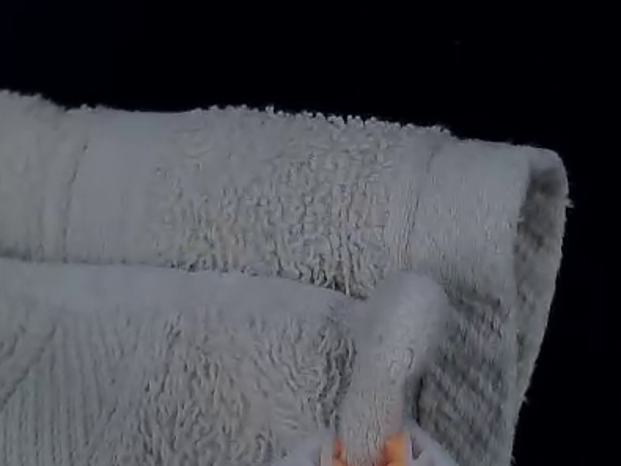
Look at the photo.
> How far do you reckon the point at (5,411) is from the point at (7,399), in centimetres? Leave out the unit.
0.2
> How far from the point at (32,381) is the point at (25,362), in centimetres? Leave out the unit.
0.4
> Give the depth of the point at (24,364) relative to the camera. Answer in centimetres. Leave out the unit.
14.9
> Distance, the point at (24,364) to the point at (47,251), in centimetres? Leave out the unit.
2.6
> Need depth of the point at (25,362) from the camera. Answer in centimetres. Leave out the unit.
14.9
